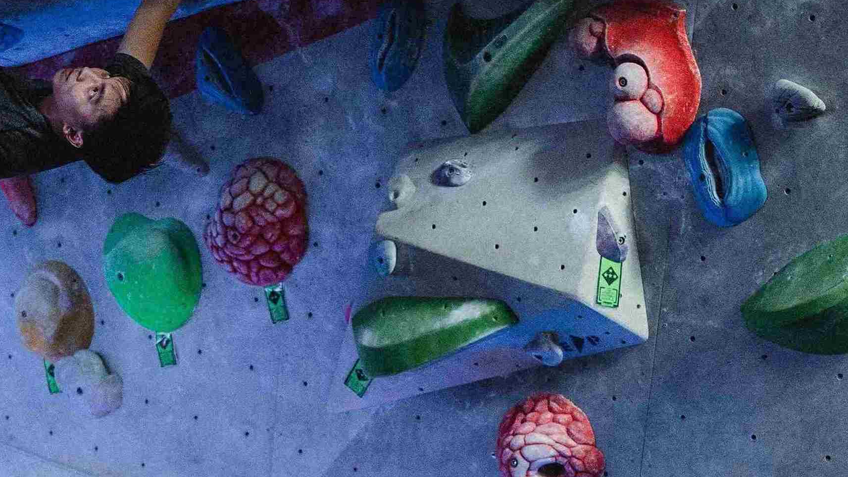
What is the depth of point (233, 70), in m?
4.55
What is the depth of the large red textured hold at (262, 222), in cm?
452.3
